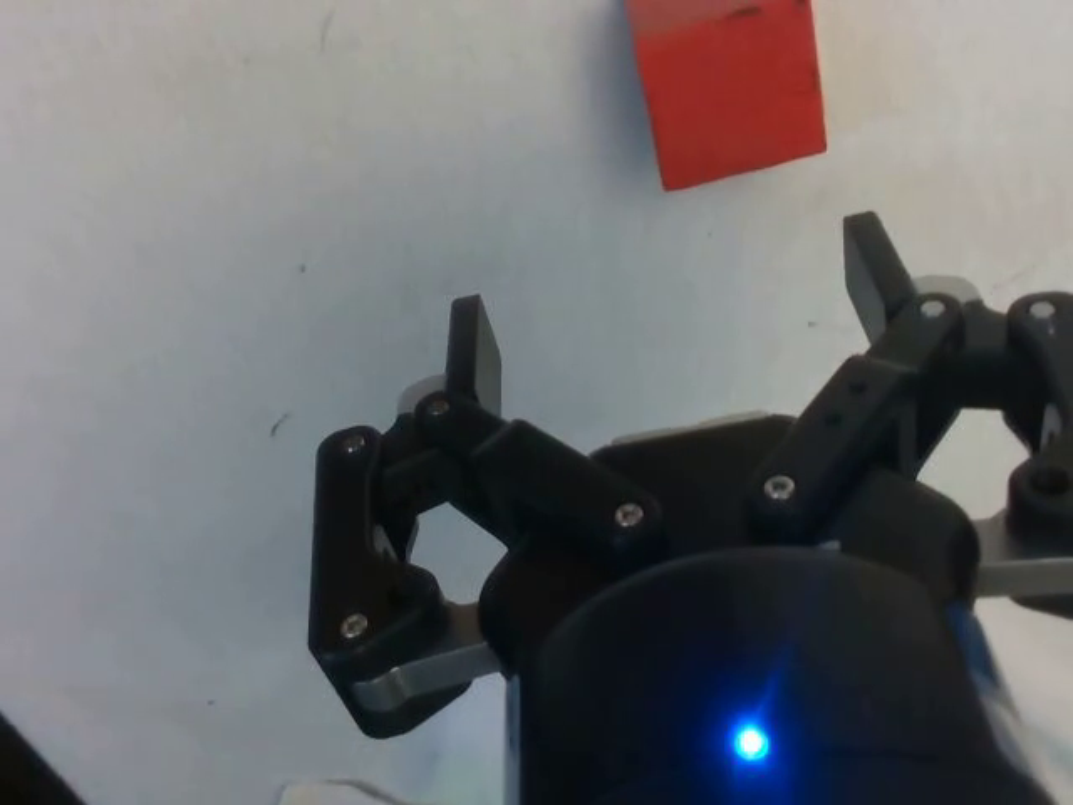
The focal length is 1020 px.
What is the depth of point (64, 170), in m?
0.36
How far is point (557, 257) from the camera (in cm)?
38.0
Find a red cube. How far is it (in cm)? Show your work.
Position in the image: (728, 88)
Endpoints: (644, 96), (817, 64)
Size in the image = sqrt((817 - 644)^2 + (96 - 64)^2) = 176 px
True size ≈ 4.8 cm
Distance = focal length * true size / size in the image = 1020 * 4.8 / 176 = 27.8 cm
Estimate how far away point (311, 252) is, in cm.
38.0
